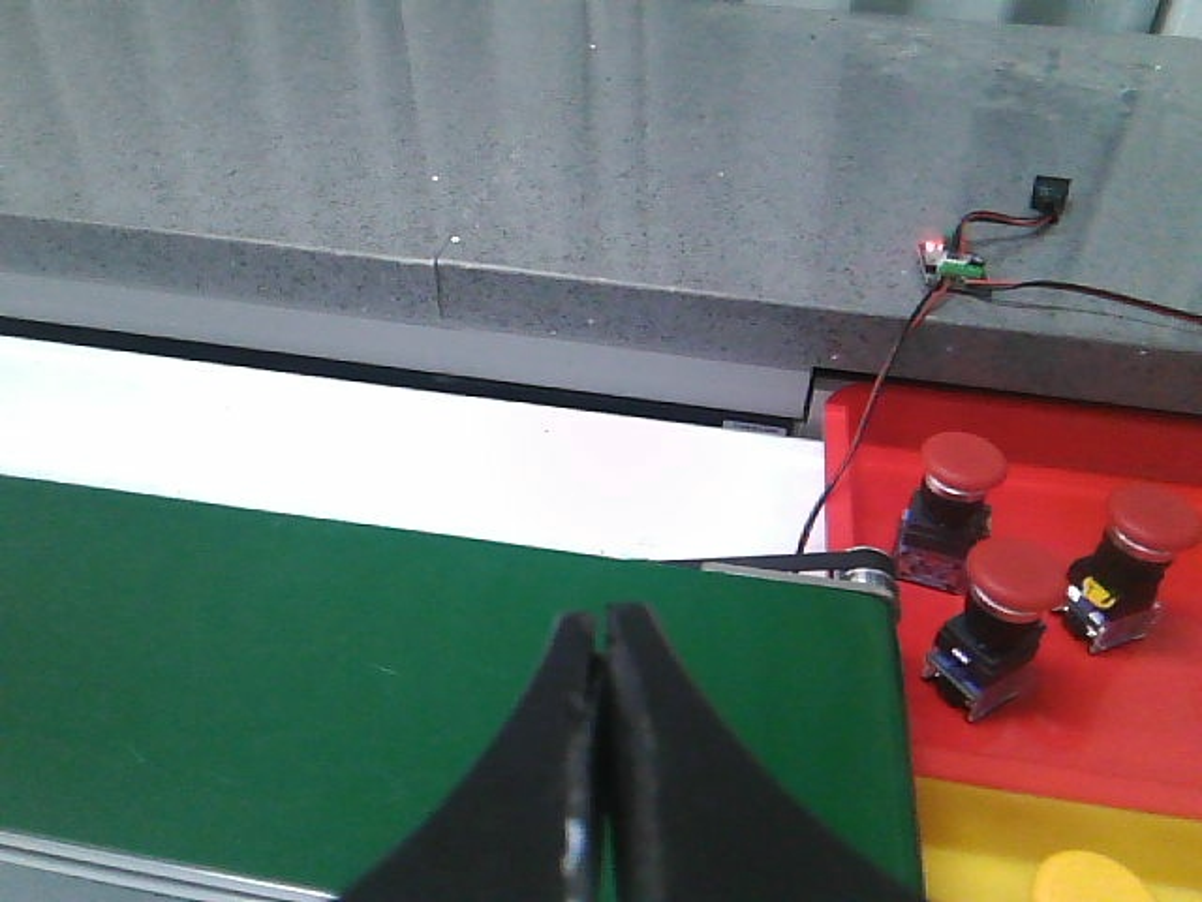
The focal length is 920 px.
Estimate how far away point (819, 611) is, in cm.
35.9
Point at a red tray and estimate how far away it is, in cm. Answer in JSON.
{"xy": [1109, 728], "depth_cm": 39.8}
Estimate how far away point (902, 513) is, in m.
0.504
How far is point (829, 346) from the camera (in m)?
0.504
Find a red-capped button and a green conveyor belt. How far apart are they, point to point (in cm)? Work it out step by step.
Red-capped button: pixel (966, 465), depth ≈ 41.7 cm
Green conveyor belt: pixel (245, 690), depth ≈ 32.7 cm
Difference in the image plane ≈ 30.0 cm
Depth difference = 41.7 - 32.7 = 9.0 cm
Distance = √(difference in the image plane² + depth difference²) = √(30.0² + 9.0²) = 31.3 cm
